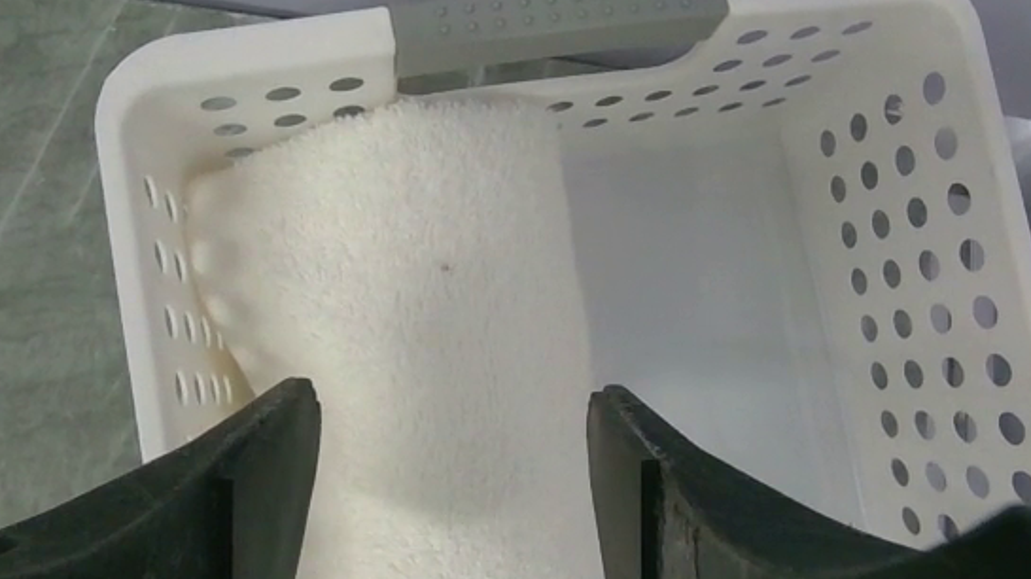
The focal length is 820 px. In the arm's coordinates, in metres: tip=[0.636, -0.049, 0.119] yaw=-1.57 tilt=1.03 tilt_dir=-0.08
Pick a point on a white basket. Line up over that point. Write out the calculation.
White basket: at (738, 199)
Going straight down, the gripper lands at: (434, 407)
Error right in the picture ≈ 0.105 m
Error up in the picture ≈ 0.071 m
Picture right, in the arm's axes = (cos(yaw), sin(yaw)) = (cos(-1.57), sin(-1.57)) = (0.001, -1.000)
Picture up, in the arm's axes = (-sin(yaw), cos(yaw)) = (1.000, 0.001)
Move = error right × picture right + error up × picture up = 0.105 × (0.001, -1.000) + 0.071 × (1.000, 0.001) = (0.071, -0.105) m
Target = tip + move = (0.636, -0.049) + (0.071, -0.105) = (0.707, -0.154) m
Length of the move = √(0.071² + (-0.105)²) = 0.127 m
Already lined up (within 0.02 m)? 0.127 ≥ 0.02, so no
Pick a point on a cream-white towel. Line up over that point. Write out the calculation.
Cream-white towel: at (383, 254)
Going straight down, the gripper lands at: (434, 407)
Error right in the picture ≈ -0.013 m
Error up in the picture ≈ 0.036 m
Picture right, in the arm's axes = (cos(yaw), sin(yaw)) = (cos(-1.57), sin(-1.57)) = (0.001, -1.000)
Picture up, in the arm's axes = (-sin(yaw), cos(yaw)) = (1.000, 0.001)
Move = error right × picture right + error up × picture up = -0.013 × (0.001, -1.000) + 0.036 × (1.000, 0.001) = (0.036, 0.013) m
Target = tip + move = (0.636, -0.049) + (0.036, 0.013) = (0.672, -0.036) m
Length of the move = √(0.036² + 0.013²) = 0.038 m
Already lined up (within 0.02 m)? 0.038 ≥ 0.02, so no
